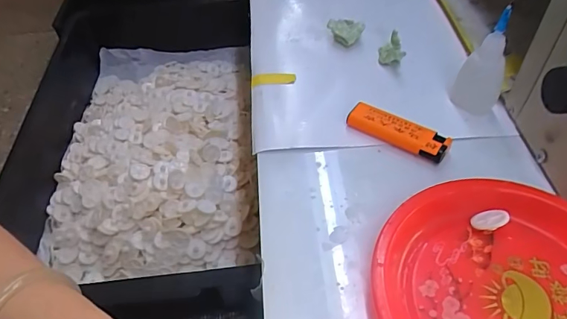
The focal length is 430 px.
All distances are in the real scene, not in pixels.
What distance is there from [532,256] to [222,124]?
0.416 metres

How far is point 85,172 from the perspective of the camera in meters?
0.553

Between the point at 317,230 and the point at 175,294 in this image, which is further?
the point at 175,294

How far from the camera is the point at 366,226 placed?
294 mm

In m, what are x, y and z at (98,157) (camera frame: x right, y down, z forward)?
(-0.241, -0.002, 0.561)

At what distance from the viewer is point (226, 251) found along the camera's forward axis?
47.8 centimetres

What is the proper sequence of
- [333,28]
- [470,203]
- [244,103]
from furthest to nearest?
[244,103] > [333,28] > [470,203]

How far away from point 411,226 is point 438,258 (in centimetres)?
2.5

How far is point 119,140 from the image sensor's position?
1.896 feet

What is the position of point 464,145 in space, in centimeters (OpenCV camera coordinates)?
(14.0, -1.1, 33.3)

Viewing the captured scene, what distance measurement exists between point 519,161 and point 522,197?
0.057 meters

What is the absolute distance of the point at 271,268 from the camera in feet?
0.897

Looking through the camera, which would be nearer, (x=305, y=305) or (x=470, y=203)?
(x=305, y=305)

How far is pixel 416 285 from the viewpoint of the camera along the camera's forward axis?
26.0cm

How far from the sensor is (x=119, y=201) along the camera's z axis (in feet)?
1.617

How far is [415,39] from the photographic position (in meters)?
0.935

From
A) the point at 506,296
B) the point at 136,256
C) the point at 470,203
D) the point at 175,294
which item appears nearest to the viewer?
the point at 506,296

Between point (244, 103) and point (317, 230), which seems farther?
point (244, 103)

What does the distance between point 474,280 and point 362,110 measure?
0.495 ft

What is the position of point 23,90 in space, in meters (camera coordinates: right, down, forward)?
(-1.008, -0.267, 1.666)

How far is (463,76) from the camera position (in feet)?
1.137

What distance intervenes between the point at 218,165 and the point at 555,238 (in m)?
0.359

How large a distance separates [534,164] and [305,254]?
0.614 ft
